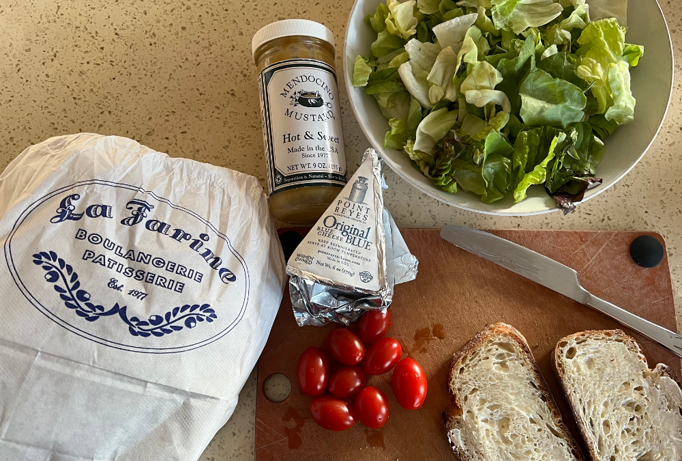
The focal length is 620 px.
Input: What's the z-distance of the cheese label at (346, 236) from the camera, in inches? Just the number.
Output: 16.6
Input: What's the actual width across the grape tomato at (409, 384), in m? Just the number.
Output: 0.024
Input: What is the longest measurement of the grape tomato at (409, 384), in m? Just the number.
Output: 0.036
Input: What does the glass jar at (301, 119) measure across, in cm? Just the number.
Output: 5.5
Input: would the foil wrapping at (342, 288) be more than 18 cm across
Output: no
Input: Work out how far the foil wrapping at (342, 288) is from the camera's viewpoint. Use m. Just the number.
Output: 0.423
